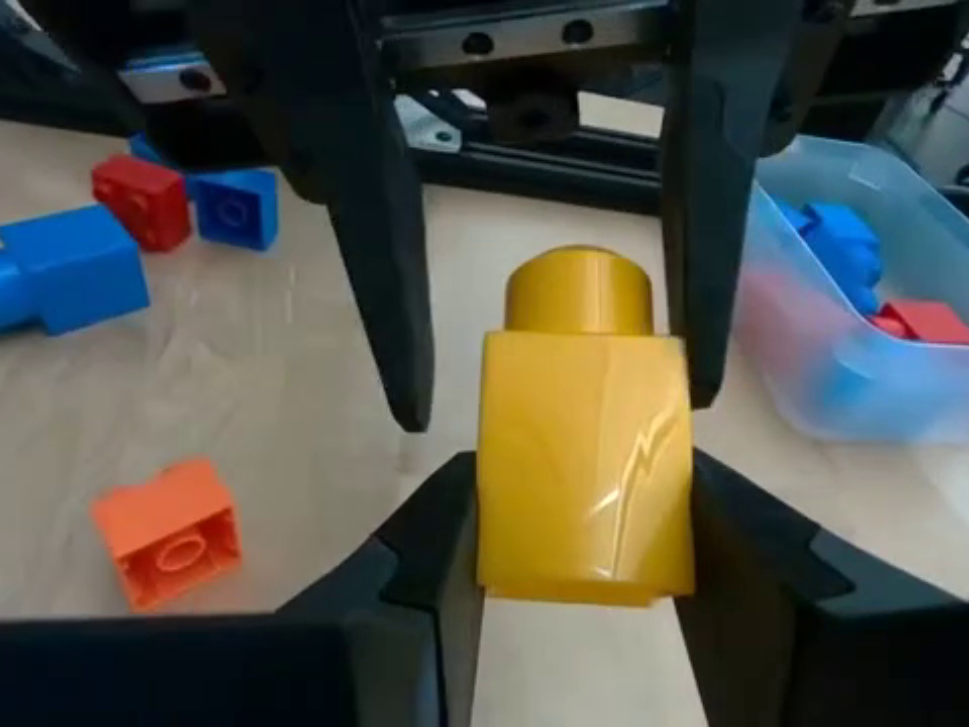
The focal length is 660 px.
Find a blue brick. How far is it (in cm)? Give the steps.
Pixel: (233, 192)
Endpoints: (197, 212), (276, 208)
Span in pixels = √((276 − 197)² + (212 − 208)²) = 79 px
Actual span ≈ 3.6 cm
Depth = focal length × actual span ÷ span in pixels = 660 × 3.6 ÷ 79 = 30.1 cm
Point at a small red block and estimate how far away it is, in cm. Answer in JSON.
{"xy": [140, 190], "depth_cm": 27.3}
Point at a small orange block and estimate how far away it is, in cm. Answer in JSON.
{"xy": [166, 517], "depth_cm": 17.3}
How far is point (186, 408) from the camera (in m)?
0.237
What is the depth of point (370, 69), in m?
0.115
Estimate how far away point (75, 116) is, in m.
0.343
